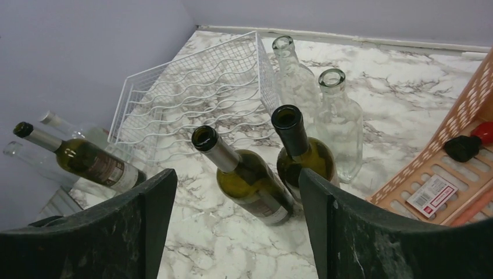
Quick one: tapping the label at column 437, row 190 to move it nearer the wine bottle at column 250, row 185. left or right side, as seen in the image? right
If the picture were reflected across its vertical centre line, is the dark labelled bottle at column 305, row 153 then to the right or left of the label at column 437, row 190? right
